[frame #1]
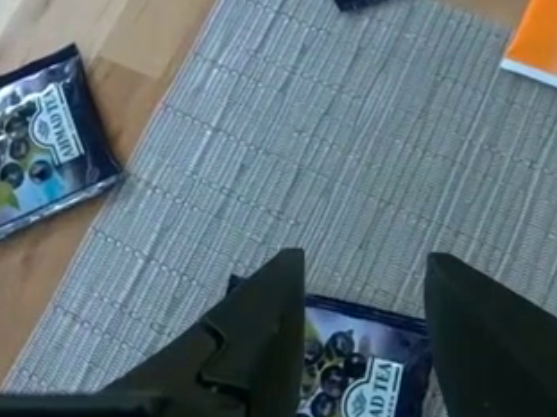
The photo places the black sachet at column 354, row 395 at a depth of 196 millimetres.
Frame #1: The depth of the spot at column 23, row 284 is 224 millimetres.
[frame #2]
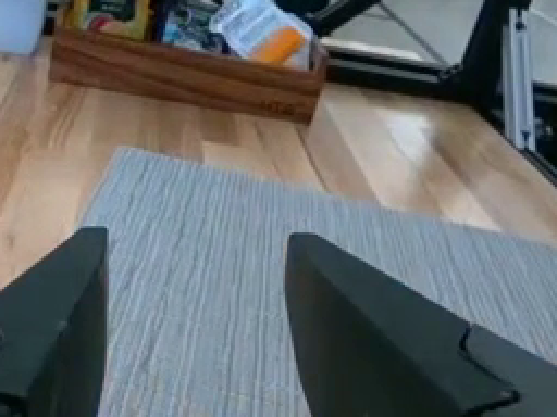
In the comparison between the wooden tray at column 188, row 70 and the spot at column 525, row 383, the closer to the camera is the spot at column 525, row 383.
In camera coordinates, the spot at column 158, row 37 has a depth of 620 millimetres.
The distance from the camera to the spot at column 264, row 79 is 625 millimetres.
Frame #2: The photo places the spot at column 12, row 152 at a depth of 469 millimetres.
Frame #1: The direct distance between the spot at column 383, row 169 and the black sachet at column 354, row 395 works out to 80 millimetres.
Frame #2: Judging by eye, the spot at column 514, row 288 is 486 millimetres from the camera.
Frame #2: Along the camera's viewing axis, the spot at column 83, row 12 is 594 millimetres out.
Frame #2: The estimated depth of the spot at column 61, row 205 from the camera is 430 millimetres.
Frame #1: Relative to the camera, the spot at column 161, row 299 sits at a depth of 215 millimetres.
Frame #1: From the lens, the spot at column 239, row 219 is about 218 millimetres away.
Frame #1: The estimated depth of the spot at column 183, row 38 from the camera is 238 millimetres.
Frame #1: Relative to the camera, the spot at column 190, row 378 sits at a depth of 62 millimetres.
